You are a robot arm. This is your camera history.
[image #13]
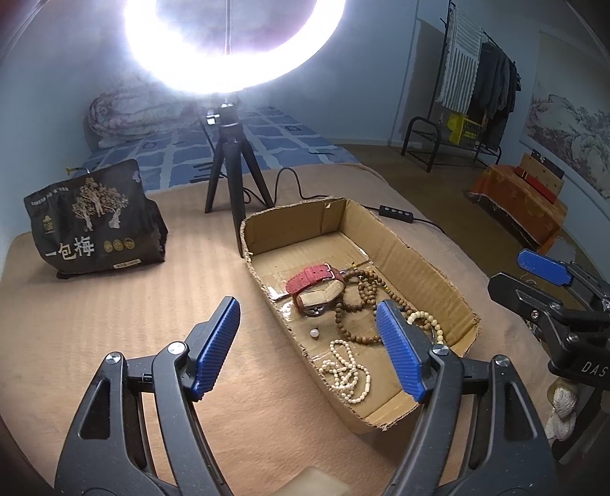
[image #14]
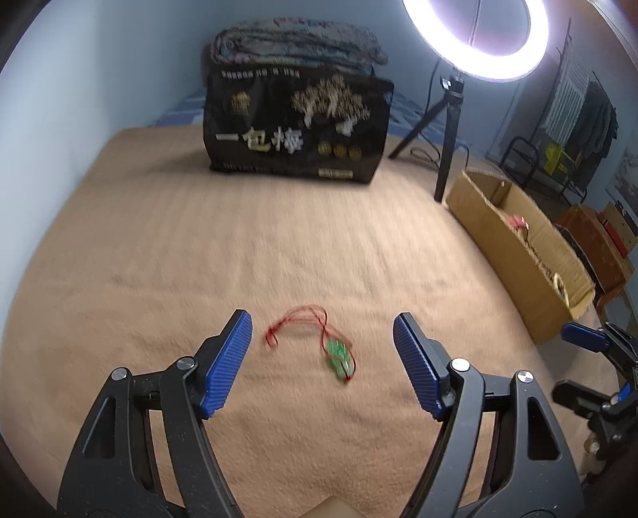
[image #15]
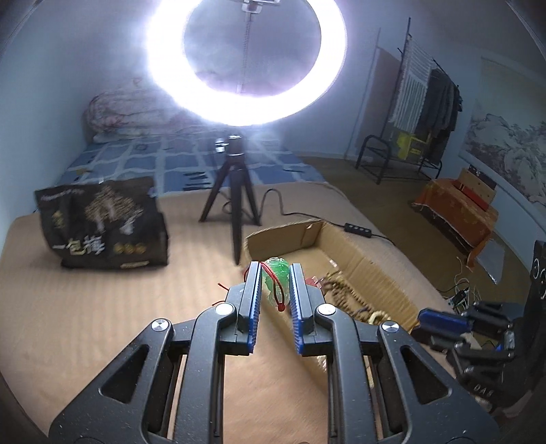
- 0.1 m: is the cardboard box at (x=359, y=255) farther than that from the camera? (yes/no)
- yes
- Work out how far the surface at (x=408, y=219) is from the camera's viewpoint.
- The range from the camera to the surface at (x=408, y=219) is 1.289 m.
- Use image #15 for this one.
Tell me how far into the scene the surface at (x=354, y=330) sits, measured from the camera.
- The range from the camera to the surface at (x=354, y=330) is 0.066 m.
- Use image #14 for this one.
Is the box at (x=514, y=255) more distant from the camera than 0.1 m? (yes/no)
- yes
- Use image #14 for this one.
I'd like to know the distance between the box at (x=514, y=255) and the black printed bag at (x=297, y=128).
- distance from the box at (x=514, y=255) to the black printed bag at (x=297, y=128) is roughly 0.303 m
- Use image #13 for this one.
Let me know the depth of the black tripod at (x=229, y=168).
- In camera coordinates, the black tripod at (x=229, y=168) has a depth of 0.282 m.
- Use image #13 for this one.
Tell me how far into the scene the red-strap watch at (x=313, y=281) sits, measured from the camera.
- The red-strap watch at (x=313, y=281) appears at a camera distance of 0.221 m.
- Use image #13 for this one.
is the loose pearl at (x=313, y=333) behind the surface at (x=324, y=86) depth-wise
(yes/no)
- no
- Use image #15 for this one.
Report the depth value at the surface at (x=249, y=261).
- From the lens, the surface at (x=249, y=261) is about 0.268 m away.
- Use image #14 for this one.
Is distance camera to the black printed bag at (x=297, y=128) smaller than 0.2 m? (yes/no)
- no
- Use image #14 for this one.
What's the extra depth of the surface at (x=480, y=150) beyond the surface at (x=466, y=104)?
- The offset in depth of the surface at (x=480, y=150) relative to the surface at (x=466, y=104) is 0.312 m.
